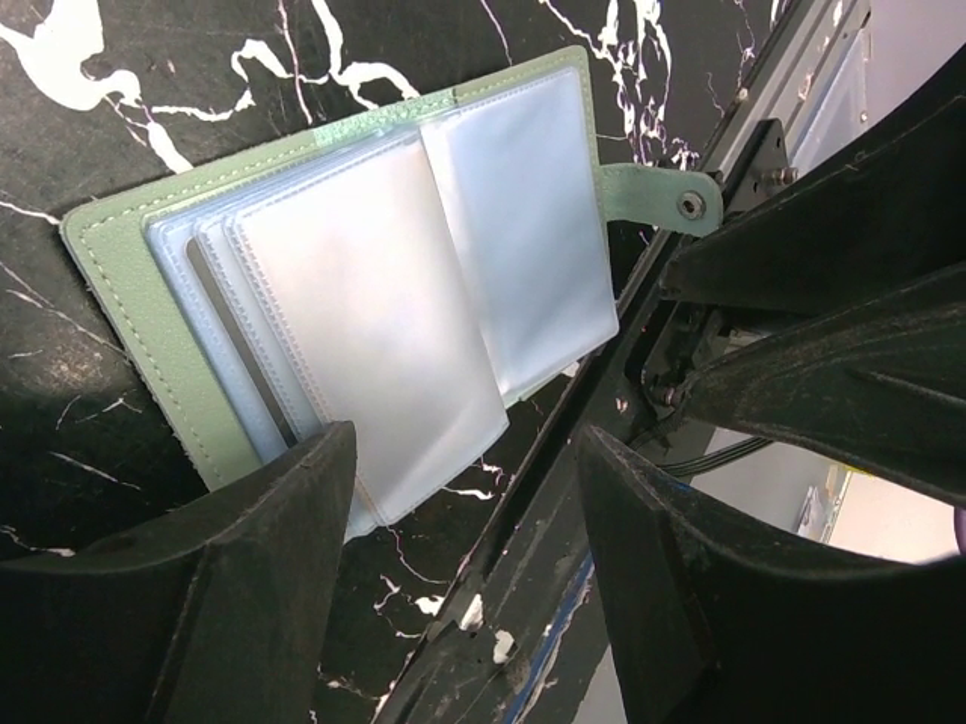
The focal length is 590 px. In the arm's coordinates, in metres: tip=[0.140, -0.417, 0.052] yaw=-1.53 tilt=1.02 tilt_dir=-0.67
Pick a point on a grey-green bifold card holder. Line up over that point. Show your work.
Grey-green bifold card holder: at (390, 270)
Going straight down, the gripper lands at: (405, 422)
Offset right in the picture ≈ -0.006 m
Offset up in the picture ≈ 0.041 m
Picture right, in the arm's axes = (cos(yaw), sin(yaw)) = (cos(-1.53), sin(-1.53)) = (0.041, -0.999)
Picture up, in the arm's axes = (-sin(yaw), cos(yaw)) = (0.999, 0.041)
Move = offset right × picture right + offset up × picture up = -0.006 × (0.041, -0.999) + 0.041 × (0.999, 0.041) = (0.041, 0.008) m
New position = tip + move = (0.140, -0.417) + (0.041, 0.008) = (0.181, -0.409) m
Length of the move = √(0.041² + 0.008²) = 0.042 m
Lined up to begin with (within 0.02 m)? 0.042 ≥ 0.02, so no
